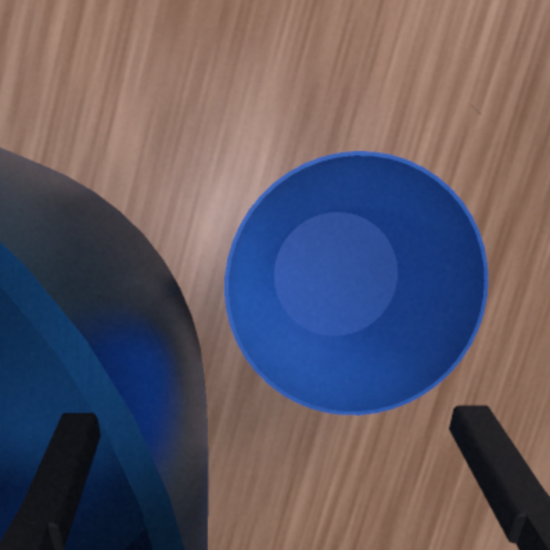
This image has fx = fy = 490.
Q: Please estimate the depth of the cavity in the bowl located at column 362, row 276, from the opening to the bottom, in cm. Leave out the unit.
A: 3.1
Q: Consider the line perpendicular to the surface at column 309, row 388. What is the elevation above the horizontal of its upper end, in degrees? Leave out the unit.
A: 26
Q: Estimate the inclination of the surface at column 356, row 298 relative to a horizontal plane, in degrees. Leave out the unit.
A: 0
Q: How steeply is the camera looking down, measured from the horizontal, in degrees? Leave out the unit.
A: 80
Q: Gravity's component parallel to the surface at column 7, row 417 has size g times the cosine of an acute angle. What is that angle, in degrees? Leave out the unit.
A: 90
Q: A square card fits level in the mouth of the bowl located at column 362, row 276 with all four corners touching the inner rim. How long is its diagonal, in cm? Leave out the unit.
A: 8.8
